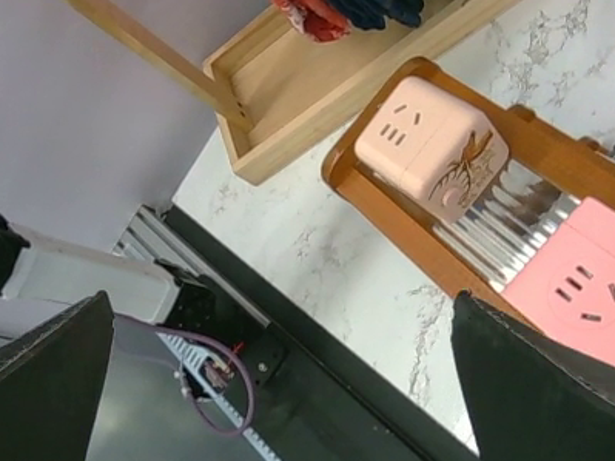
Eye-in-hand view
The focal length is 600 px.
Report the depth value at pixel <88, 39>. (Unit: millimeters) 824 mm
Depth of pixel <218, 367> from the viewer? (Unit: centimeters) 80.2 cm
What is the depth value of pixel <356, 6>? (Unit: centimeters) 66.2 cm
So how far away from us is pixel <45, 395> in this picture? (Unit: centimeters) 10.8 cm
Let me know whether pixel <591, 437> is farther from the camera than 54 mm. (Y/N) Y
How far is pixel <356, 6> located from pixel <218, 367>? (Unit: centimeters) 48.4 cm
